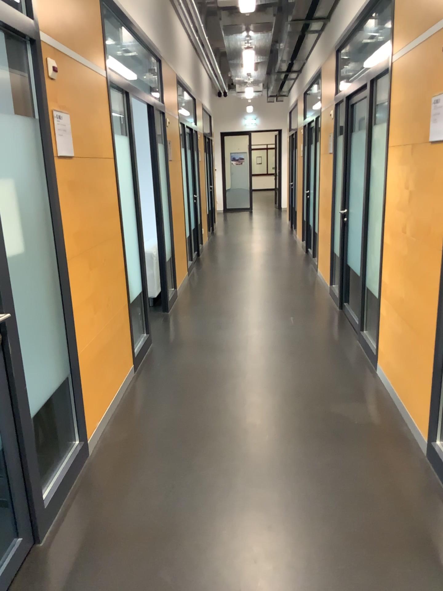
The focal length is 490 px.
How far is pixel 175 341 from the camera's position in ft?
14.3

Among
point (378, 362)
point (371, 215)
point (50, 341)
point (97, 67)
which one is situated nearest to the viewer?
point (50, 341)

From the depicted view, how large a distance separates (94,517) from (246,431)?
0.99m

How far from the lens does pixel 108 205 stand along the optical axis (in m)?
3.07

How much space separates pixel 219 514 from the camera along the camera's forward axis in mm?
2180

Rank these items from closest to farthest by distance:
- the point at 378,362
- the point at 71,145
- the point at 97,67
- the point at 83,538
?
the point at 83,538
the point at 71,145
the point at 97,67
the point at 378,362

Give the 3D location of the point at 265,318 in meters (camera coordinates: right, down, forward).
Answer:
(0.45, 0.29, 4.86)

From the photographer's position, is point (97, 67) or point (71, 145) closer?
point (71, 145)

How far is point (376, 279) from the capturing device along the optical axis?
3623 millimetres

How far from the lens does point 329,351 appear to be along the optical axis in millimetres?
3982

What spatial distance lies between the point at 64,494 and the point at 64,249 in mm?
1173

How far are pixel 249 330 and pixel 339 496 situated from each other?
2381 millimetres

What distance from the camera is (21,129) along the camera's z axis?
205 cm

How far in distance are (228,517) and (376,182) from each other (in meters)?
2.53

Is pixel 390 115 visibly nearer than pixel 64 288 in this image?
No

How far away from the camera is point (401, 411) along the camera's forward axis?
2.90 m

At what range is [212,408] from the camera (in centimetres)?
314

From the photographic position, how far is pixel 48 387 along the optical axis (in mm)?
2258

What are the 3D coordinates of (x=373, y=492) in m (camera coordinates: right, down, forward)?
(0.72, 0.95, 2.29)

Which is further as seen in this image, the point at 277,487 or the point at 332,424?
the point at 332,424

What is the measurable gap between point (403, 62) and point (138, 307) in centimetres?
275

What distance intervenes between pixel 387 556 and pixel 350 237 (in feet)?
9.22

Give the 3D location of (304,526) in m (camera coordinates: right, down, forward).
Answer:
(0.36, 1.02, 2.09)
